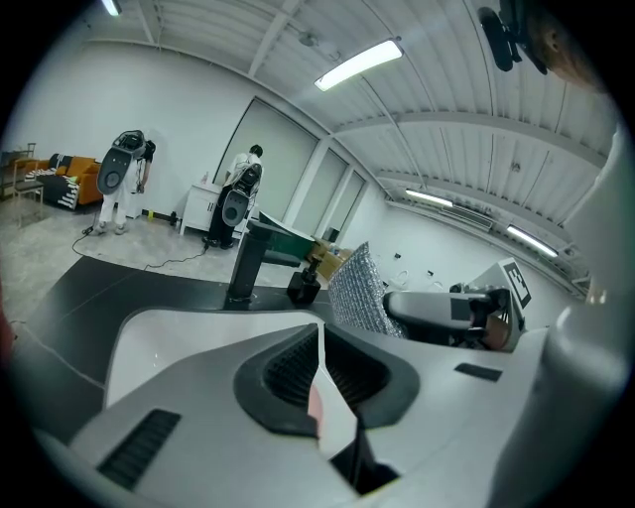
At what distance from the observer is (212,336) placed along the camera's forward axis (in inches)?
8.95

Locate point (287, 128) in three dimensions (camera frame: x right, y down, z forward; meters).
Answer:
(-0.578, -2.334, 2.313)

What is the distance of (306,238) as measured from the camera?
275.3cm

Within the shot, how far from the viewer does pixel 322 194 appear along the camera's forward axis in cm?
338.9

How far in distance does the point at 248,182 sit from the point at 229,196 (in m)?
0.30

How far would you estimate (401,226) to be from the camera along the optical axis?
422.0 centimetres

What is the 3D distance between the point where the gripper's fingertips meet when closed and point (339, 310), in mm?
58

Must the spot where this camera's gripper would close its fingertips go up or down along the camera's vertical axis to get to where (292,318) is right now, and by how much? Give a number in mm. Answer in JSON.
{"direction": "down", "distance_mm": 114}

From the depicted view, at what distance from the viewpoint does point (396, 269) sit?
13.510 ft

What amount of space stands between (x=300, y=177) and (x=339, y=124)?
132.3 centimetres

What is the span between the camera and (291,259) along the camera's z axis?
1.177 feet

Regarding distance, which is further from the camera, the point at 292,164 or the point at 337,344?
the point at 292,164

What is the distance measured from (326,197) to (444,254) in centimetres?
343.2

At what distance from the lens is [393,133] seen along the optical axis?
6.296 ft

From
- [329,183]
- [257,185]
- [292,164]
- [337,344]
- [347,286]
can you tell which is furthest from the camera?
[329,183]

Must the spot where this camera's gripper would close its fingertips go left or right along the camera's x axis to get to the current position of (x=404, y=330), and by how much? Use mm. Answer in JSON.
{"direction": "right", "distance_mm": 65}

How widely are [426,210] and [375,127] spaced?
2785 millimetres

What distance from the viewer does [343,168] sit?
3357mm

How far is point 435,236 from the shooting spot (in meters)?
3.51

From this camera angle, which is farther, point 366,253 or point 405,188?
point 405,188

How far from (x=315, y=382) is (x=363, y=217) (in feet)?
14.45

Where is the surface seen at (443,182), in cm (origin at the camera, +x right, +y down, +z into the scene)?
(247.1, -139.4, 229.1)

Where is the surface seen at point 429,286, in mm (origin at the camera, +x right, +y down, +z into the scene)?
(2960, 906, 3411)

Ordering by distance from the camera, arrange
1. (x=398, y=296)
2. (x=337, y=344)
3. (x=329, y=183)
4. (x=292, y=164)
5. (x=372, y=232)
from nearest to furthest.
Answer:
(x=337, y=344), (x=398, y=296), (x=292, y=164), (x=329, y=183), (x=372, y=232)

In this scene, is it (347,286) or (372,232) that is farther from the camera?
(372,232)

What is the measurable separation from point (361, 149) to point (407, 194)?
6.539ft

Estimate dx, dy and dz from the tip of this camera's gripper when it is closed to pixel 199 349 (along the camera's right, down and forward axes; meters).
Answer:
(-0.212, 0.115, 0.081)
